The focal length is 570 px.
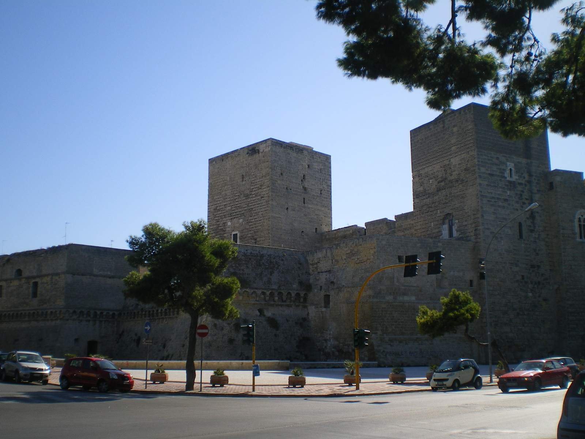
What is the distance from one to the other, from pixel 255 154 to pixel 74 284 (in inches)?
554

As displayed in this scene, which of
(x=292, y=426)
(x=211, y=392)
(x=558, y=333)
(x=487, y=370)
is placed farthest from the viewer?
(x=558, y=333)

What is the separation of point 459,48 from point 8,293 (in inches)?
1463

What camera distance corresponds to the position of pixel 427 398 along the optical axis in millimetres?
15117

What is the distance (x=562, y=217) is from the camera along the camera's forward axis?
32.6 m

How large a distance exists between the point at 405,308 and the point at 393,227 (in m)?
8.61

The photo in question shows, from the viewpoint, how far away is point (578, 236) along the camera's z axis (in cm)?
3300

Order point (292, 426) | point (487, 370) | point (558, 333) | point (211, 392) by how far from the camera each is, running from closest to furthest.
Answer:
point (292, 426), point (211, 392), point (487, 370), point (558, 333)

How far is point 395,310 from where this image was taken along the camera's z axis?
92.8 ft

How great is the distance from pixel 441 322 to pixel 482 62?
48.4ft

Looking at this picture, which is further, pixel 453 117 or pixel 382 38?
pixel 453 117

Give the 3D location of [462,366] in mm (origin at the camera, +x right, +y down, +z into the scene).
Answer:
(5619, 4846, 18922)

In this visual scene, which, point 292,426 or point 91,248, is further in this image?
point 91,248

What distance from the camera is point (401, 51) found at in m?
10.1

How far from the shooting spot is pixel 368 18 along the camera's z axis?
981cm

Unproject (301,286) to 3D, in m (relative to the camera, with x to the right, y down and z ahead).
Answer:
(0.50, 3.75, 32.03)

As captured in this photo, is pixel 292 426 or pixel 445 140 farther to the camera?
pixel 445 140

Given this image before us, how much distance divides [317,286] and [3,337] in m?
21.7

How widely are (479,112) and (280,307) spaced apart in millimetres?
15128

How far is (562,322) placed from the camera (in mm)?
32062

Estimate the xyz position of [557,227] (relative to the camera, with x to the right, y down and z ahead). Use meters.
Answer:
(15.07, 0.45, 32.66)

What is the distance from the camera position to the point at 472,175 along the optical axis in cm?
3084

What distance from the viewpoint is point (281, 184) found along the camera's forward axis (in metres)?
37.2
